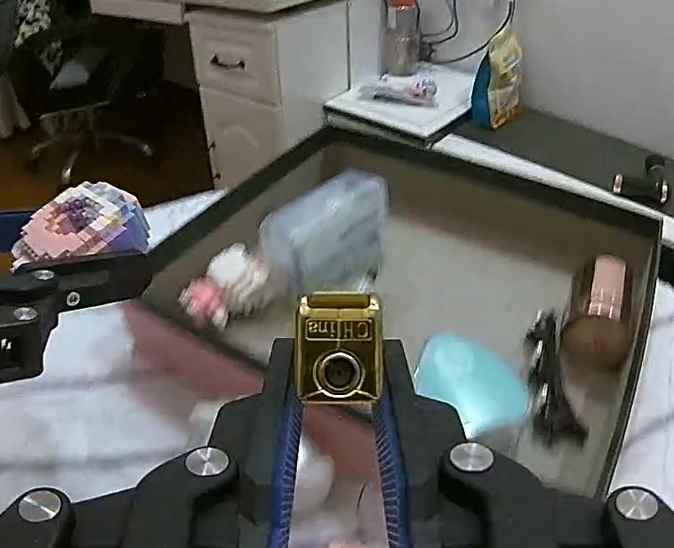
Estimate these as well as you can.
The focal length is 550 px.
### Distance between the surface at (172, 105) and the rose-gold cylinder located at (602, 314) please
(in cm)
Approx. 236.4 cm.

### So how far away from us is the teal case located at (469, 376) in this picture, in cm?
Approx. 26.6 cm.

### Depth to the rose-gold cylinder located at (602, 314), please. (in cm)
Approx. 28.4 cm.

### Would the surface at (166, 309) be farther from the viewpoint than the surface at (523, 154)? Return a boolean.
False

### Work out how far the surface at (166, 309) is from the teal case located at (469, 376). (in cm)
Approx. 16.1 cm.

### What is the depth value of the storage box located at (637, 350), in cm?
Approx. 25.6 cm.

